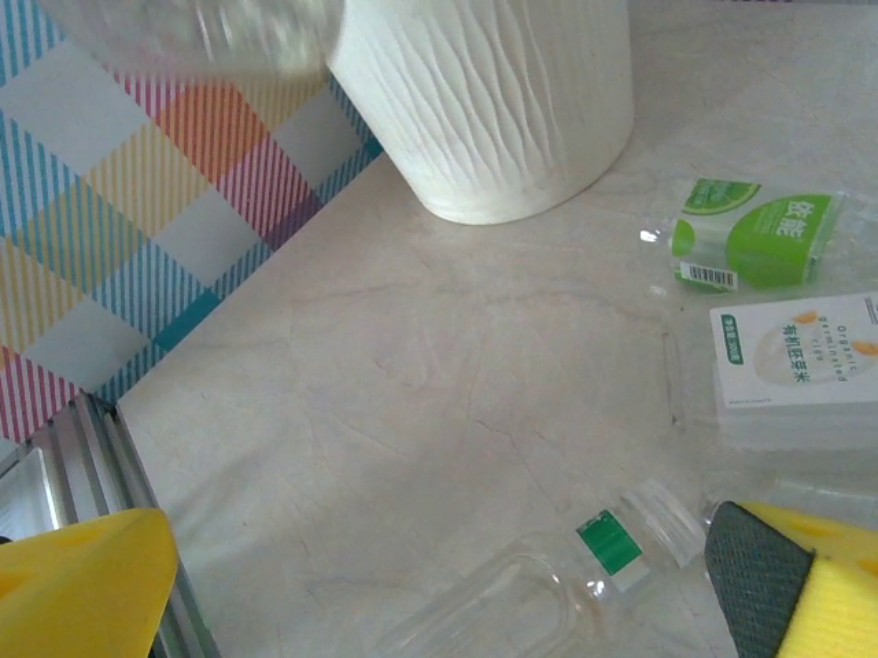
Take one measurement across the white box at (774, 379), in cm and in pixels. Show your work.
True span ≈ 8.0 cm
Edge pixels: (774, 299), (774, 450)
Span in pixels = 450 − 299 = 151 px
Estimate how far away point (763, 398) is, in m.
0.252
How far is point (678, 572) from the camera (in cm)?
27.3
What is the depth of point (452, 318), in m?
0.433
